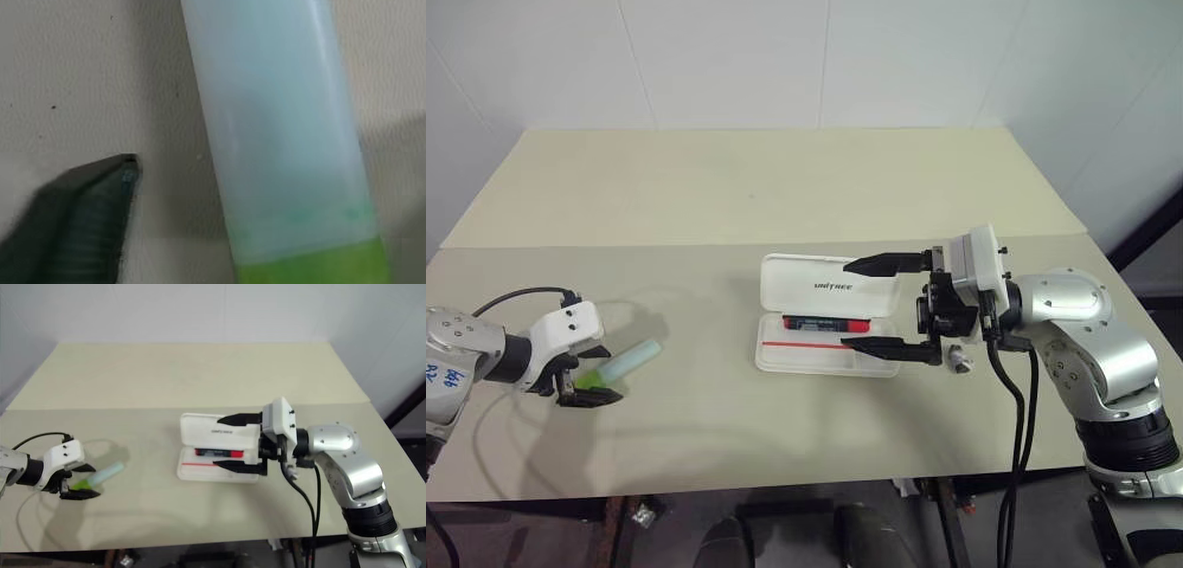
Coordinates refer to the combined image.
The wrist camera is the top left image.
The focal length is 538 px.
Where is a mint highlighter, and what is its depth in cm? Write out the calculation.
Position in the image: (273, 131)
Opposite edges: (209, 143), (351, 111)
Span in pixels = sqrt((351 - 209)**2 + (143 - 111)**2) = 146 px
True span ~ 2.4 cm
Depth = focal length * true span / span in pixels = 538 * 2.4 / 146 = 8.8 cm
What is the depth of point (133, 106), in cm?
9.9
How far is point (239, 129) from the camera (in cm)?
8.7
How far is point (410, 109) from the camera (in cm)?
10.1
